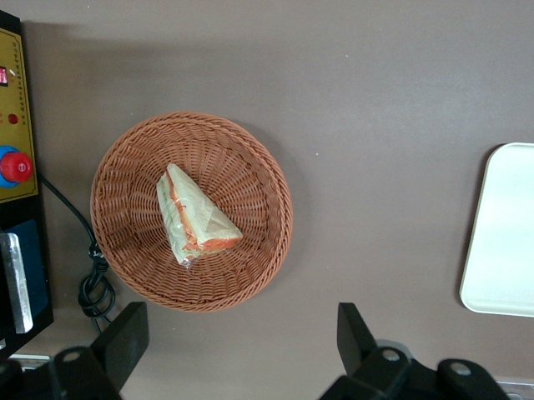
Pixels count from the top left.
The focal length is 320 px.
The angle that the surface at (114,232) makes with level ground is 61°.
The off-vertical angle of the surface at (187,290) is 30°.
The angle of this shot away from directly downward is 12°.
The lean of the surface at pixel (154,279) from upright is 32°.
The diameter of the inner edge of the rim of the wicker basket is 27.2 cm.
